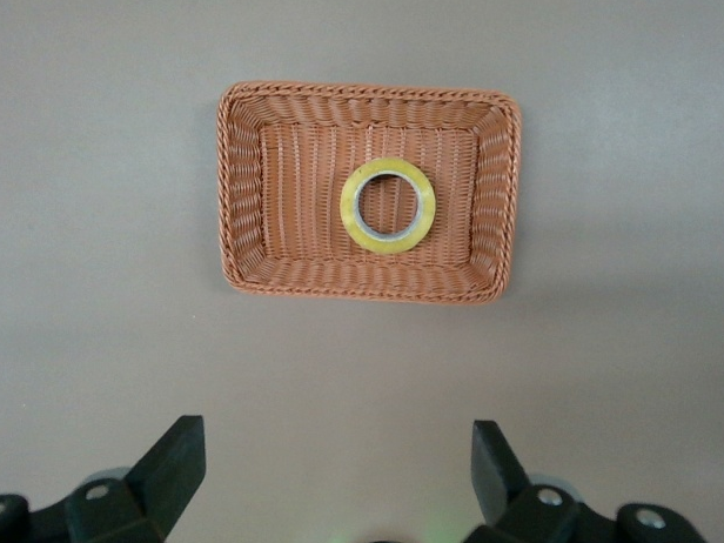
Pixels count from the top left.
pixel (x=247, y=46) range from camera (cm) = 56
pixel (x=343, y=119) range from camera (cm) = 56
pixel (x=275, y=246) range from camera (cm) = 60
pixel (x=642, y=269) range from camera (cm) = 59
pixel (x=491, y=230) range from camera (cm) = 55
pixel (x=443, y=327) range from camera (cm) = 61
